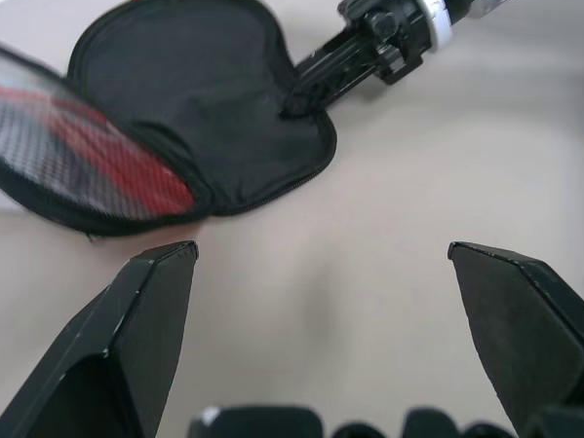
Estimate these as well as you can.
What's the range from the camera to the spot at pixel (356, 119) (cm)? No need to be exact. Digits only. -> 28
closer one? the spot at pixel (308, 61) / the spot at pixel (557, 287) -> spot at pixel (557, 287)
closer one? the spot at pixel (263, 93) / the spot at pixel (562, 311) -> spot at pixel (562, 311)
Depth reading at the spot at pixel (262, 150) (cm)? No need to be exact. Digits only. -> 26
